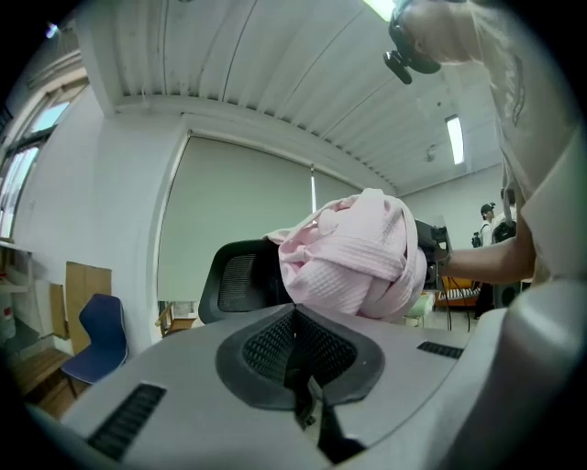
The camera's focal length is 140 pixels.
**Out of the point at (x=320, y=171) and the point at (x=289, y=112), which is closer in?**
The point at (x=289, y=112).

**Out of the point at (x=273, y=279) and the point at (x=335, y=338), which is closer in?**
The point at (x=335, y=338).

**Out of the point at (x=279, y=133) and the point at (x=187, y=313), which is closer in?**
The point at (x=187, y=313).

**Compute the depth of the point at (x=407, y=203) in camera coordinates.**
291 cm.

